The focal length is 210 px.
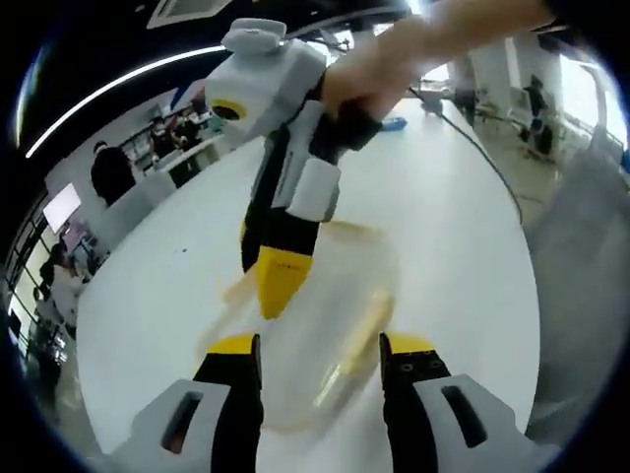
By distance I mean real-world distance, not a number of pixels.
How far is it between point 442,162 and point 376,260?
325 millimetres

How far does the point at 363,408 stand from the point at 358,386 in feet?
0.070

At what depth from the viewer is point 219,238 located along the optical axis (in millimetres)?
371

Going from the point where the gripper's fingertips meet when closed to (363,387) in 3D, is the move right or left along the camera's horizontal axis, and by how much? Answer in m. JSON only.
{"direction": "right", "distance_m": 0.038}

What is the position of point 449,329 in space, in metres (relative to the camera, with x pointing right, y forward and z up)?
(0.120, 0.155, -0.085)

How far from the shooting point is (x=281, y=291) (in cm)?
12.2

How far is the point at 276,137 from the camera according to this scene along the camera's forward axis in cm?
13.2

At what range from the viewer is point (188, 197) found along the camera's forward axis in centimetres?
65.8

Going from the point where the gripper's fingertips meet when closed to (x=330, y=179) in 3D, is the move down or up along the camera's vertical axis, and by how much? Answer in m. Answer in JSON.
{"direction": "up", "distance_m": 0.083}

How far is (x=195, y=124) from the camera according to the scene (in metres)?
2.335

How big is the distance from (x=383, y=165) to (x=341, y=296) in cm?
33.4

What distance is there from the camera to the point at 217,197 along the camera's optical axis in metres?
0.549

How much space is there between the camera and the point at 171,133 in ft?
7.199

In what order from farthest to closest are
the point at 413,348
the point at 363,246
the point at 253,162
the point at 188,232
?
the point at 253,162, the point at 188,232, the point at 363,246, the point at 413,348

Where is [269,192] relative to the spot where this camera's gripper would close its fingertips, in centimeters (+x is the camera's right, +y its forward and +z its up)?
(-3.6, 2.5, 8.4)

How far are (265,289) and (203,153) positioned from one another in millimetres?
2747

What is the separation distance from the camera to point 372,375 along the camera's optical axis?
0.148m

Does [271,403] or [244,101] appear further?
[271,403]

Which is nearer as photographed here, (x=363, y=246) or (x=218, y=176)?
(x=363, y=246)

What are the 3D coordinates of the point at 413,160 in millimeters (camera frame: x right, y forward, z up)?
(214, 426, 181)

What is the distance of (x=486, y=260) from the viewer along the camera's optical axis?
19.3 centimetres

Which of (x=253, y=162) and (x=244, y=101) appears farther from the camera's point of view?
(x=253, y=162)

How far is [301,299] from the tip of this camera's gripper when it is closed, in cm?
10.8

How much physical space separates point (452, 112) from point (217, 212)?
3.830 ft

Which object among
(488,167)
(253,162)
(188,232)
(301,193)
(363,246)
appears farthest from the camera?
(253,162)

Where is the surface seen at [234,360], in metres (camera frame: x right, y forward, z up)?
(-0.038, 0.075, -0.053)

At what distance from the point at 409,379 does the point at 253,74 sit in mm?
155
